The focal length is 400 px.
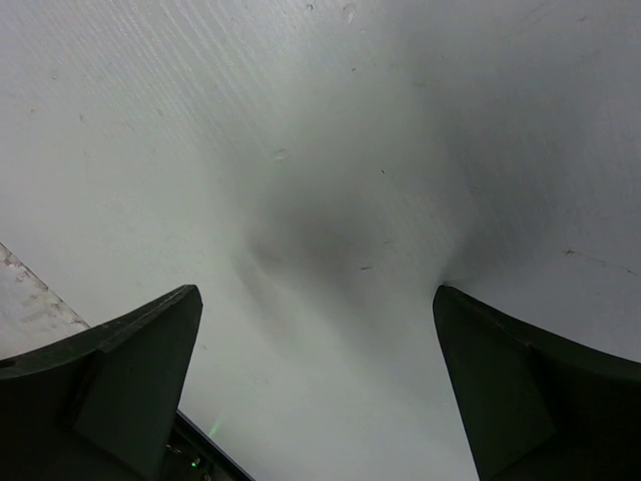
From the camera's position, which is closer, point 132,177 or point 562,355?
point 562,355

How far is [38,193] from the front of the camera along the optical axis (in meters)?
0.191

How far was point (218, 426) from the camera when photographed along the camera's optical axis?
0.295 m

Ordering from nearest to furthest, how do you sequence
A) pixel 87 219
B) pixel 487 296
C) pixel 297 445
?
pixel 487 296, pixel 87 219, pixel 297 445

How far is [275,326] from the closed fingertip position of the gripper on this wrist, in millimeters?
48

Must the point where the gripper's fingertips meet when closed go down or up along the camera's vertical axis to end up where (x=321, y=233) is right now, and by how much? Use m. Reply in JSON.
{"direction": "up", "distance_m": 0.023}

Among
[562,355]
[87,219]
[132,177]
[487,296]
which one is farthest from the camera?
[87,219]

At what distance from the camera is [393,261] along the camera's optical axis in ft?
0.453

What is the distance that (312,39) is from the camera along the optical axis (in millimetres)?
102

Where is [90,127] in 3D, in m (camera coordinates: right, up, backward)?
(-0.087, 0.043, -0.151)

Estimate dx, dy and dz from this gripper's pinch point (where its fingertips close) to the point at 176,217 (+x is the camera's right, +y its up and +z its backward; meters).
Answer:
(-0.059, 0.030, -0.016)

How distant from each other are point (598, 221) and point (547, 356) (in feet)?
0.160

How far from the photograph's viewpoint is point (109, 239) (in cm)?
19.3

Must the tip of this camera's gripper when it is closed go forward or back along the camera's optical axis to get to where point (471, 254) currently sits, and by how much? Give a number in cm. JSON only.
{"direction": "back", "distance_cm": 2.4}

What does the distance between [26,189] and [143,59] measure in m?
0.116

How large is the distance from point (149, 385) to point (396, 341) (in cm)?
9.7

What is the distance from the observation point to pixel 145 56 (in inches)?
4.84

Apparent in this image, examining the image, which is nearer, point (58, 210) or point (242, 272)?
point (242, 272)

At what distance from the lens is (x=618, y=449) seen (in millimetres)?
59

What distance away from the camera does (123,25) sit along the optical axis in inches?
4.69

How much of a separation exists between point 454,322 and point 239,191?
87 mm

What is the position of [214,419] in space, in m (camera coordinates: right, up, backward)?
(-0.075, -0.133, -0.289)

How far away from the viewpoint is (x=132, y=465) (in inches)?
3.79

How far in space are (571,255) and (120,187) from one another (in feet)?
0.550

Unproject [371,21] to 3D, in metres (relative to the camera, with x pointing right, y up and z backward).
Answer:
(0.013, 0.052, -0.095)

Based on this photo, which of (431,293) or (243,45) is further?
(431,293)

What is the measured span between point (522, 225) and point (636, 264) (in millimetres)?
32
